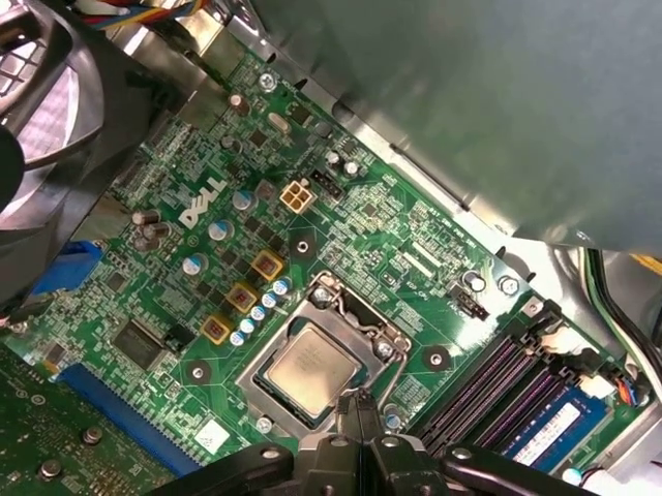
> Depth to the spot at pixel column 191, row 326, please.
18.4cm.
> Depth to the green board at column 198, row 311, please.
18.3cm.
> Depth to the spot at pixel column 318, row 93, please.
18.1cm.
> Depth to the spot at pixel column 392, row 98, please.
12.2cm.
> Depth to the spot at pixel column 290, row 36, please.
14.4cm.
